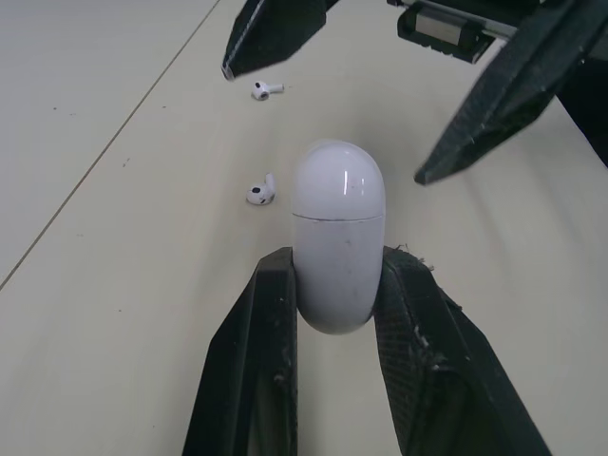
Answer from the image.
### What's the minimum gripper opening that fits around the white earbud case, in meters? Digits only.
0.019

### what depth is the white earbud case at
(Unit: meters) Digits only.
0.074

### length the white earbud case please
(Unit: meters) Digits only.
0.042

